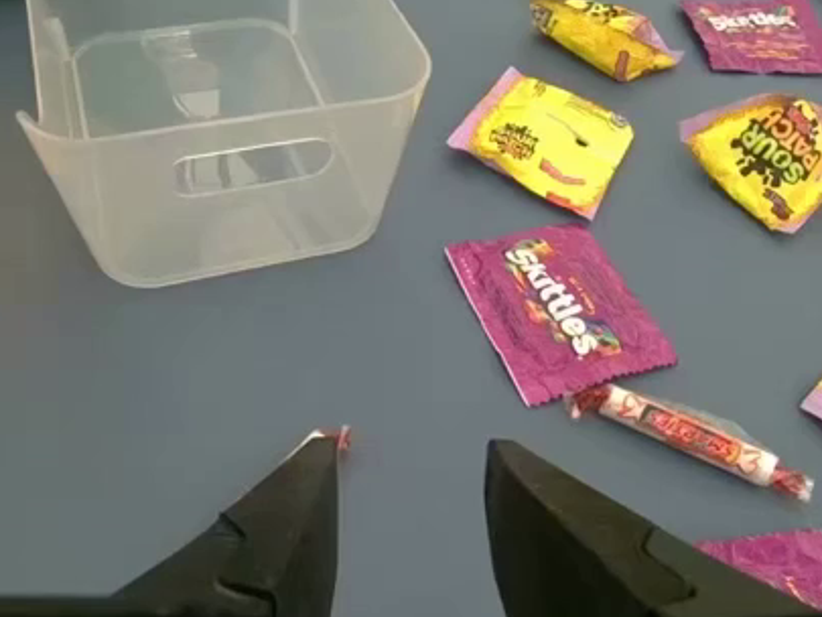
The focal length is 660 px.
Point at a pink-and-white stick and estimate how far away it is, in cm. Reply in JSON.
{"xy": [689, 435], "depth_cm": 24.0}
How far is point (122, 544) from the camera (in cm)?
21.2
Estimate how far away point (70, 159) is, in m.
0.20
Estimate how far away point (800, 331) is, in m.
0.28
